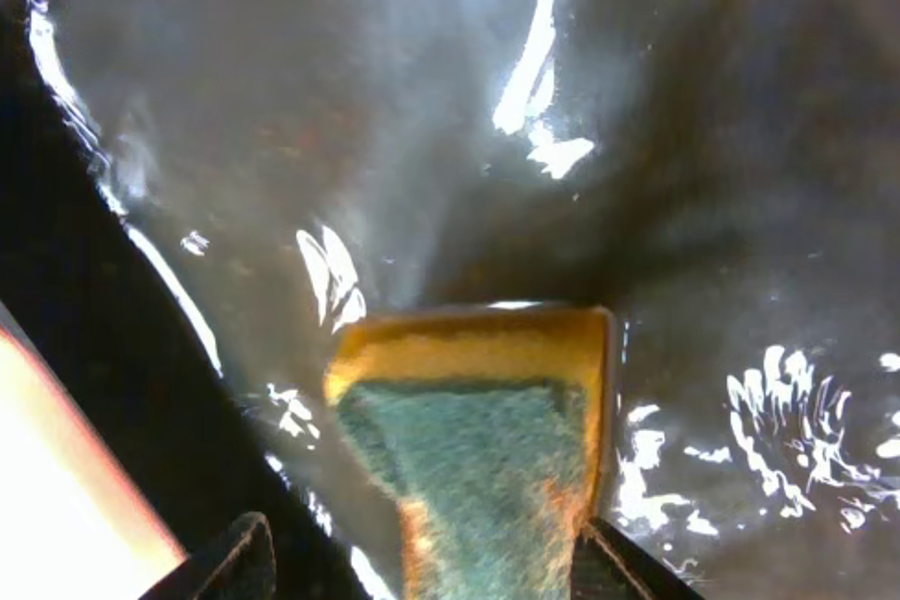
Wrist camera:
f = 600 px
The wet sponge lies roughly 1.0 inches from the fingertips.
